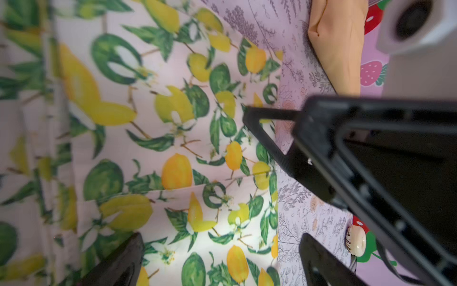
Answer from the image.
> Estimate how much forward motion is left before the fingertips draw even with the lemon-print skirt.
The lemon-print skirt is 1.2 in ahead.
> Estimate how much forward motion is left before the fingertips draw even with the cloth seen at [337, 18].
The cloth seen at [337, 18] is 8.2 in ahead.
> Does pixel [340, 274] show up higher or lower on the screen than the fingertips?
Pixel [340, 274] is lower in the picture.
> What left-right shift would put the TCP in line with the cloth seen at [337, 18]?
Roughly 6.4 in to the right for the cloth seen at [337, 18].
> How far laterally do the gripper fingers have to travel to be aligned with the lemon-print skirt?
1.9 in to the left.
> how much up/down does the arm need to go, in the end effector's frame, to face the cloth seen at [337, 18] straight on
5.5 in up.
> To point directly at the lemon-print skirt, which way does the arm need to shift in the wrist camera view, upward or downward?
Up, in the image.
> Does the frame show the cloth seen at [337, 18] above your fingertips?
Yes.
